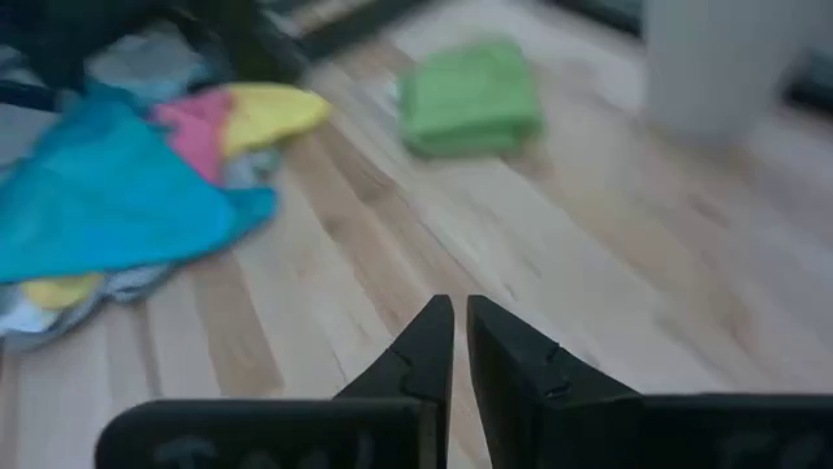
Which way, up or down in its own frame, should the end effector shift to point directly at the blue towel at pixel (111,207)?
down

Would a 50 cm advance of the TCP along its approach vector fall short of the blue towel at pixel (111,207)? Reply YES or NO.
NO

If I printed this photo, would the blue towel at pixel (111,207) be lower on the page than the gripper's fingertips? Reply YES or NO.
NO

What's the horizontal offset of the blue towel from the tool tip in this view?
31.5 cm left

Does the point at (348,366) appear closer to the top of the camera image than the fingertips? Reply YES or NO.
NO

